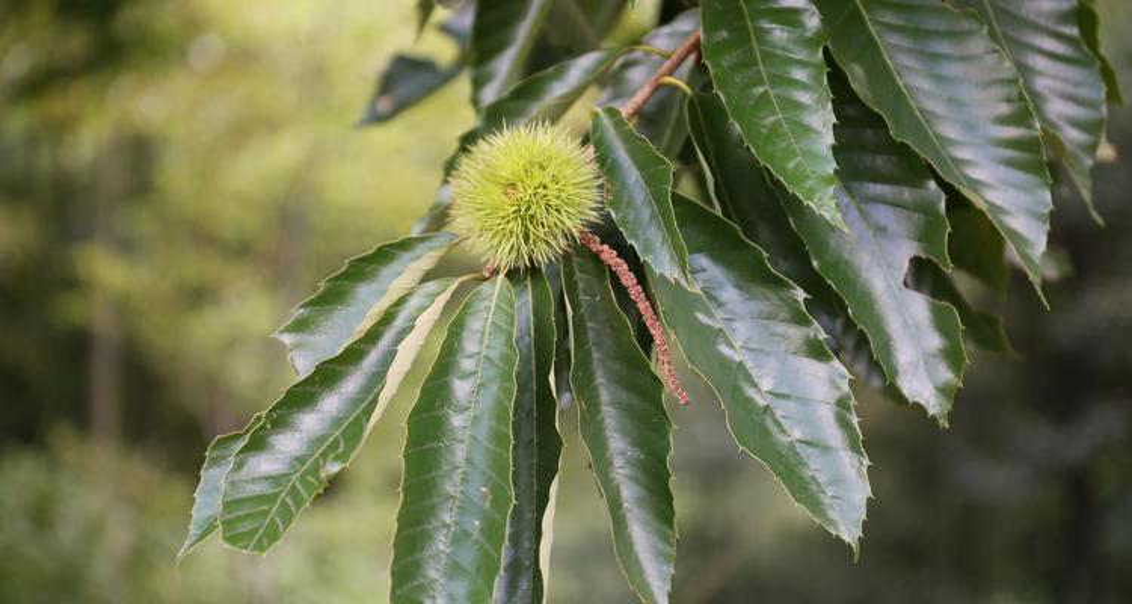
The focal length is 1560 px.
<question>If you stretched a string from the green leaf seen at (x=769, y=370) straight to the spiky green husk seen at (x=524, y=195), how long would it be? (Unit: centimetres) Roughly is fine. Number only.</question>
<answer>12</answer>
<question>What is the distance between the camera and the surface at (x=1016, y=177)? (Unit: centimetres) Roughly is fine. Number only.</question>
<answer>58</answer>
<question>Find how much deeper the surface at (x=498, y=71) is than the spiky green husk seen at (x=524, y=195) in this image. (Unit: centimetres) Roughly is fine. Number only.</question>
<answer>17</answer>
<question>How far does the green leaf seen at (x=769, y=370) lie from the point of view of this shot? (Unit: centimetres) Roughly is fine. Number only.</question>
<answer>55</answer>
